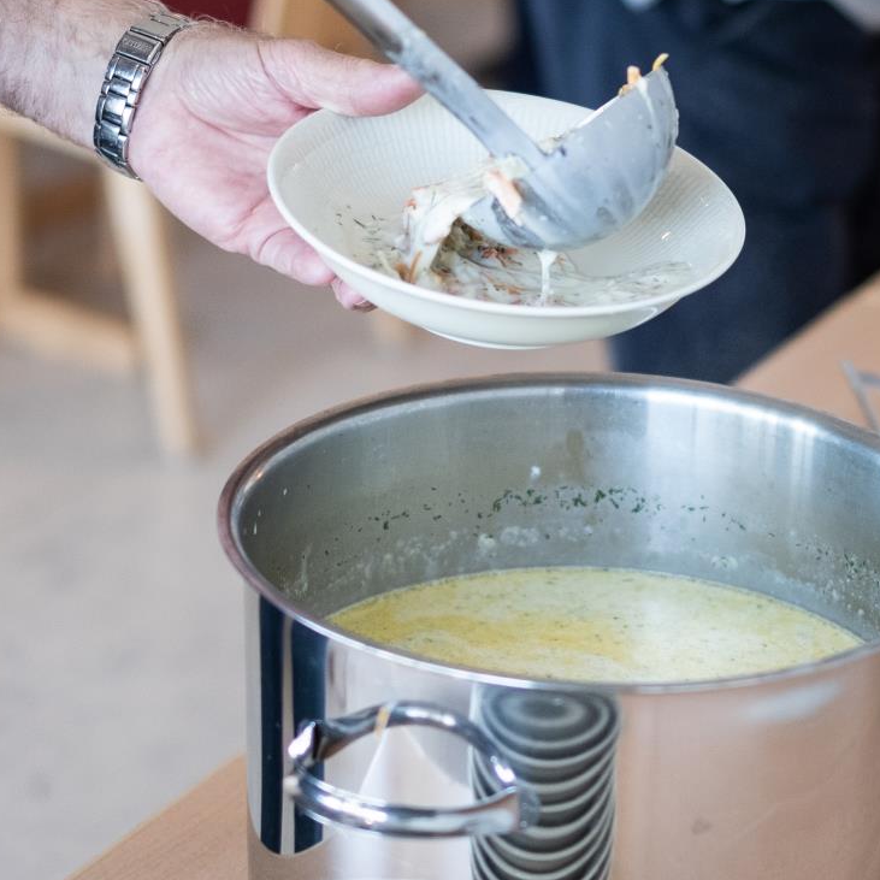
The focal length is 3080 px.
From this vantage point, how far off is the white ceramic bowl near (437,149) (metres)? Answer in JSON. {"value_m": 1.68}
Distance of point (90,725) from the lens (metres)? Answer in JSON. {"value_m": 3.02}
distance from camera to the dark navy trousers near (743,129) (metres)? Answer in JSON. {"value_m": 2.47}
